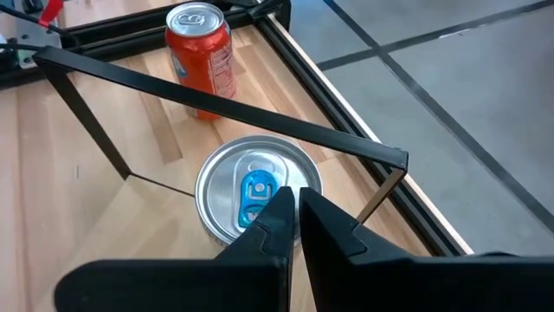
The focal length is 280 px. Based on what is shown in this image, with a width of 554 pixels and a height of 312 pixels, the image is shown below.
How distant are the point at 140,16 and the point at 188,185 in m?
0.31

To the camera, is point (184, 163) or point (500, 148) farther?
point (500, 148)

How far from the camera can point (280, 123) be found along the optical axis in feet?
0.44

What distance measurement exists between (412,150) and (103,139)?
142.4cm

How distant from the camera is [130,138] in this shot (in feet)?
1.11

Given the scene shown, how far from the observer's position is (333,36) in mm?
1873

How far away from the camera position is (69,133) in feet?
1.11

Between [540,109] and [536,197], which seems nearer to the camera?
[536,197]

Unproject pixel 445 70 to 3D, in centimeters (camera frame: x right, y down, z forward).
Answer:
(105.1, -51.9, 172.4)

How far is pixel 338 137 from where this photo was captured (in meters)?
0.13

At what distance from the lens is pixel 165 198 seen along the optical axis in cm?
25.4

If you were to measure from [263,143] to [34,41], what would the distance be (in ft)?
1.46

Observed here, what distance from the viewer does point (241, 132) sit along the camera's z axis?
352mm

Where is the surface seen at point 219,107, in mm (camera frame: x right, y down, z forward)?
(-27, -23, 138)

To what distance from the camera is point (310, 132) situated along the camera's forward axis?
13.2 cm

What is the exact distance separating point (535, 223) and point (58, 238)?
1.64m

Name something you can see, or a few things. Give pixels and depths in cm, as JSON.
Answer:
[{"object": "blue-tab can", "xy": [256, 194], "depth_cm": 11.3}]

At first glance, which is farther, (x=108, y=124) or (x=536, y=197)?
(x=536, y=197)
